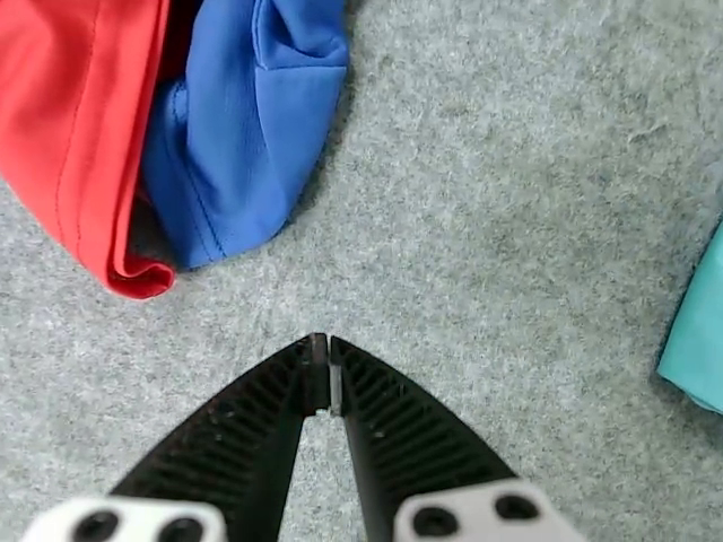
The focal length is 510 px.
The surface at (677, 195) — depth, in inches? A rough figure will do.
8 in
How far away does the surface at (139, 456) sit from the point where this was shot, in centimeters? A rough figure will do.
23 cm
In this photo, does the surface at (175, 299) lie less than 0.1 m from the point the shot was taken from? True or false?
false
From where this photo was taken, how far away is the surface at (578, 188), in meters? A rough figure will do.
0.21 m
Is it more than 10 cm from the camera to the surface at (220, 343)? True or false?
true
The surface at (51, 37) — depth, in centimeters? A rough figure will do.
15 cm
